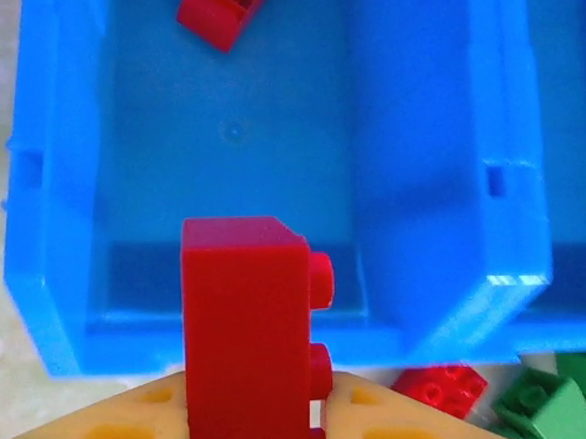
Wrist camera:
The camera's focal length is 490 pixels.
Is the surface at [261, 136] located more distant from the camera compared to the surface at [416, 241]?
yes
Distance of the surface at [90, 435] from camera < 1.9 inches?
no
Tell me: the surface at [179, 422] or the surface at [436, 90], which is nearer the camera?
the surface at [179, 422]
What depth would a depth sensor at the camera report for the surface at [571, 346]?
9.0 inches
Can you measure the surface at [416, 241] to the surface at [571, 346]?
3.7 inches
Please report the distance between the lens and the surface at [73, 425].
2.7 inches
